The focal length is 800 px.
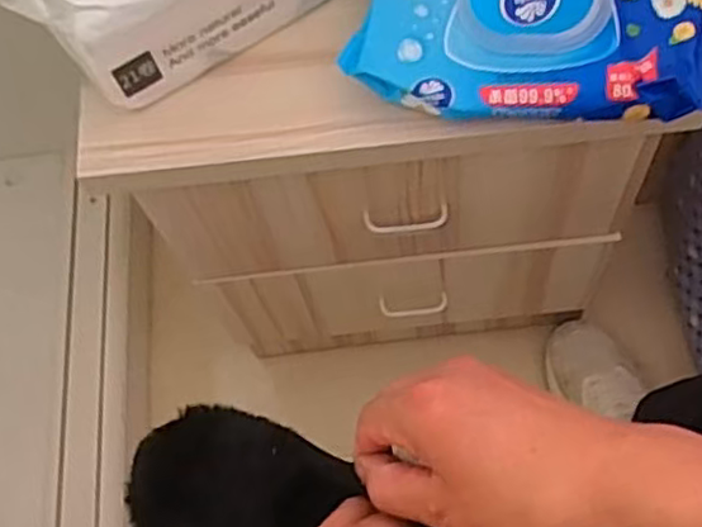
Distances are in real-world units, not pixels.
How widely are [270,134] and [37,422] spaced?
19.45 inches

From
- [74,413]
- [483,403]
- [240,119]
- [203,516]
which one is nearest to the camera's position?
[483,403]

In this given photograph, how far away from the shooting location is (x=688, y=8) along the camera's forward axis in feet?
1.745

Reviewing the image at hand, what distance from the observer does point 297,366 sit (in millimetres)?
1050

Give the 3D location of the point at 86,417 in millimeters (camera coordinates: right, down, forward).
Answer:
(-286, 170, 900)

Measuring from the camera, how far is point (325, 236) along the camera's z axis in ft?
2.294

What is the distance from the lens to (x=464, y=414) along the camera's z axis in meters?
0.337

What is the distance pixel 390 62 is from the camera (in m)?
0.542

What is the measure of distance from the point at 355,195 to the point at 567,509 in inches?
14.41

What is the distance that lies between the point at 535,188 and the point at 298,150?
0.197 m

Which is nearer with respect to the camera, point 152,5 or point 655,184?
point 152,5

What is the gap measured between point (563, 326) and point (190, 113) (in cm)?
51.6

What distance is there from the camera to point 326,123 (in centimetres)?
58.9

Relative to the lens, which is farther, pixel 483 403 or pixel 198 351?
pixel 198 351

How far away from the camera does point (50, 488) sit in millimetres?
873

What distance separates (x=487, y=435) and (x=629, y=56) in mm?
315

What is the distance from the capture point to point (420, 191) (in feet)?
2.100

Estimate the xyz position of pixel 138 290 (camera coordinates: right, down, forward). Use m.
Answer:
(-0.252, 0.035, 0.995)

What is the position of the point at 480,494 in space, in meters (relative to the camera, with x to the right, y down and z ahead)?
(0.055, 0.099, 0.332)

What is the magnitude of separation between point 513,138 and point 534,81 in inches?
2.58

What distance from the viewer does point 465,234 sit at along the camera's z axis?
27.90 inches

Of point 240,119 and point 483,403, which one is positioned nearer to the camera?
point 483,403

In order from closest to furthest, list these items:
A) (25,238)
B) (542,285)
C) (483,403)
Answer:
(483,403) < (542,285) < (25,238)
